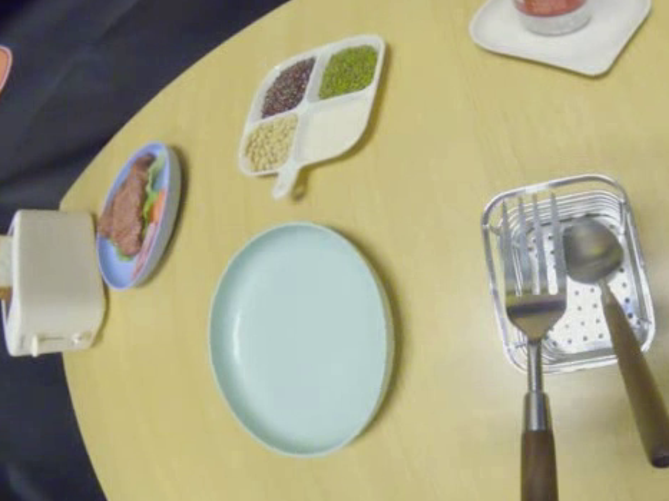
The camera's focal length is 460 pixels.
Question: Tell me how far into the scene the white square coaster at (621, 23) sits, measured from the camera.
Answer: ~29 centimeters

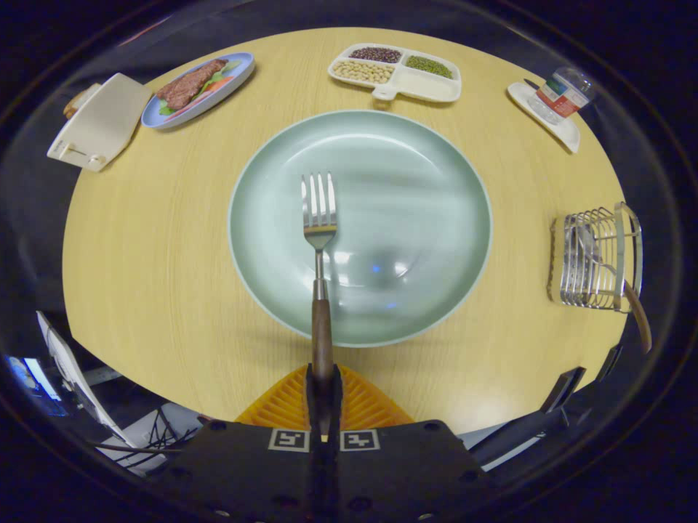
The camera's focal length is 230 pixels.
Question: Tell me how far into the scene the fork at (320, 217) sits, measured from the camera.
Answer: ~17 centimeters

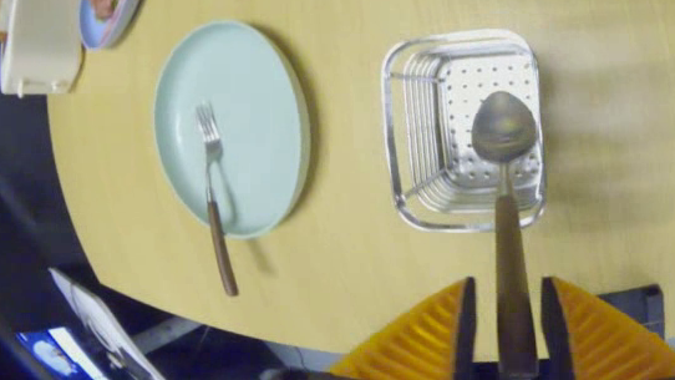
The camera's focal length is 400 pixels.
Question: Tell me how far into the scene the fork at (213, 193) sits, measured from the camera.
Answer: ~39 centimeters

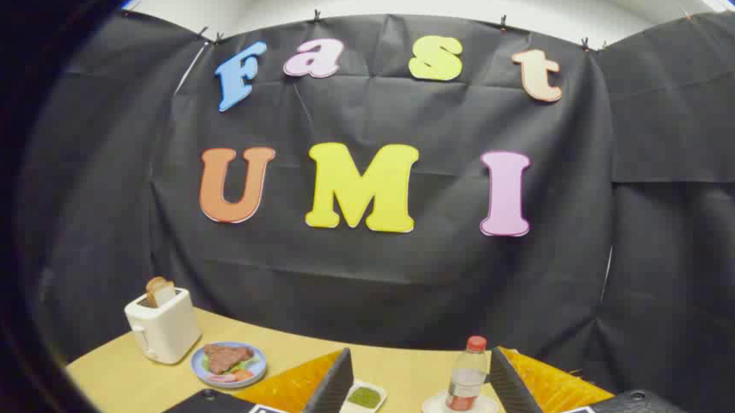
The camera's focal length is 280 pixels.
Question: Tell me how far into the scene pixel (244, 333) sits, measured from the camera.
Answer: ~69 centimeters

